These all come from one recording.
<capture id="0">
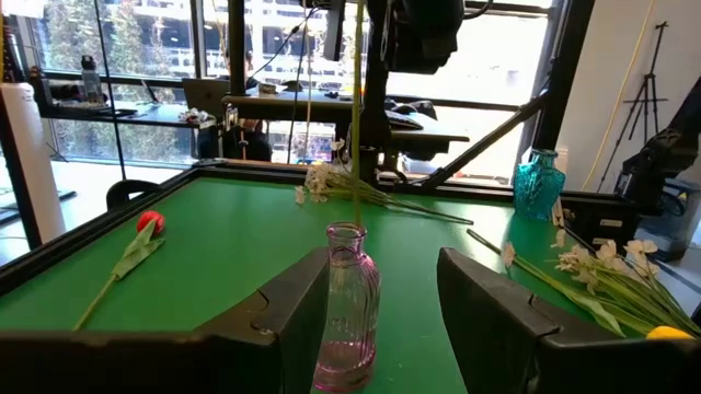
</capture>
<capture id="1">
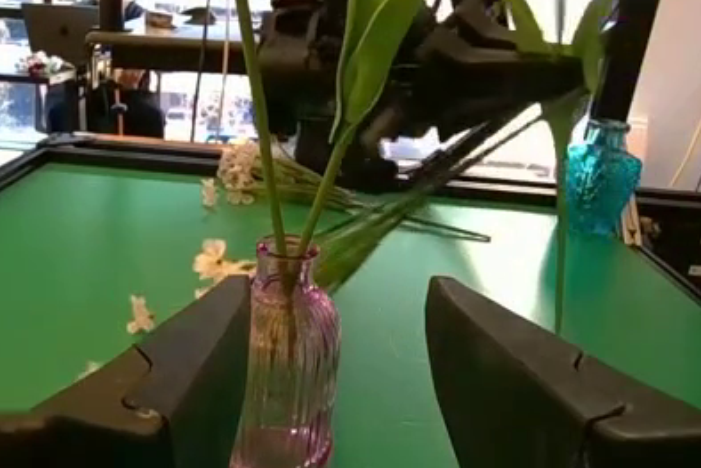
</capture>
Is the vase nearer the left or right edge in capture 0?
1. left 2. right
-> 2
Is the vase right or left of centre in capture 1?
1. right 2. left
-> 1
